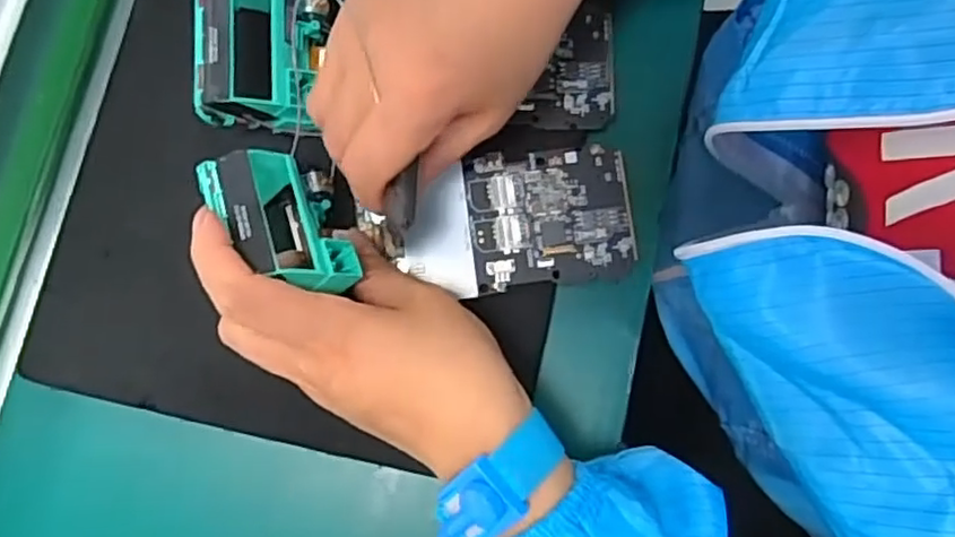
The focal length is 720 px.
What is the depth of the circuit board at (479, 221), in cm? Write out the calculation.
Edge pixels: (358, 225), (628, 186)
Real size: about 13.2 cm
Apparent size = sqrt((628 - 358)^2 + (225 - 186)^2) = 273 px
Depth = focal length * real size / apparent size = 720 * 13.2 / 273 = 34.8 cm
